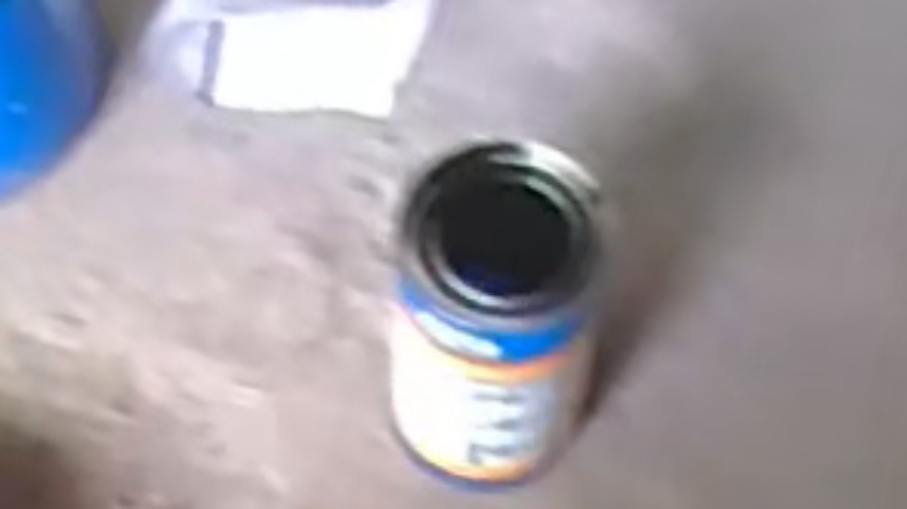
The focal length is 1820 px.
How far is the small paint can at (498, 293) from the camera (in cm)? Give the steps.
Edge pixels: (505, 140), (489, 487)
Physical size ≈ 12.7 cm
Size in the image = √((505 - 489)² + (487 - 140)²) = 347 px
Distance = focal length × physical size / size in the image = 1820 × 12.7 / 347 = 66.6 cm
